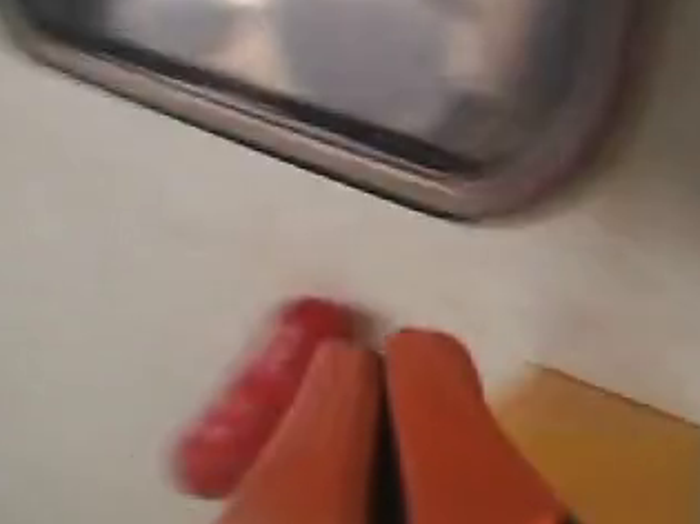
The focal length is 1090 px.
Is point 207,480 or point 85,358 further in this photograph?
point 85,358

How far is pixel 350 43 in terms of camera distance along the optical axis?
31.4 centimetres

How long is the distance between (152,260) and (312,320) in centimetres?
10.2

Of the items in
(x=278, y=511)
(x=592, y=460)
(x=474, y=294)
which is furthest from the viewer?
(x=474, y=294)

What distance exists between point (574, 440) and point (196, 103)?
0.447 ft

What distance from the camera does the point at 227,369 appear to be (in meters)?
0.401

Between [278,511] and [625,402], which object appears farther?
[625,402]

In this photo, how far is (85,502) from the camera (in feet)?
1.527

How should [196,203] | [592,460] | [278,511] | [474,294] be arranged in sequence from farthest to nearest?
[196,203] > [474,294] > [592,460] > [278,511]

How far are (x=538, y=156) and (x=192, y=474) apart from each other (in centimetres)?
17.6

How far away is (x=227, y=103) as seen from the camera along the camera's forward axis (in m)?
0.306

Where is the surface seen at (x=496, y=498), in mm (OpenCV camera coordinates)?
(11, 18, 86)

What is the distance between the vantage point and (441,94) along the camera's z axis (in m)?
0.305

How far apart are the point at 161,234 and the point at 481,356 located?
149mm

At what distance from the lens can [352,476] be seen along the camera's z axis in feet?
0.298

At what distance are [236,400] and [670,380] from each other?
0.139m

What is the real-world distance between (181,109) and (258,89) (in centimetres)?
2.5

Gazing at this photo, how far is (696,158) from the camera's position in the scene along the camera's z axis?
0.277 m

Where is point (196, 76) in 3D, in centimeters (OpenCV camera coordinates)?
(-4.5, -5.4, 31.7)

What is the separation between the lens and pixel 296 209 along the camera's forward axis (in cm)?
37.2

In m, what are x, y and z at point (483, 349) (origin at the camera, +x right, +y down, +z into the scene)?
(0.039, 0.025, 0.326)

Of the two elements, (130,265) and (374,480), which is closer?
(374,480)

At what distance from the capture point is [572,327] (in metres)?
0.305
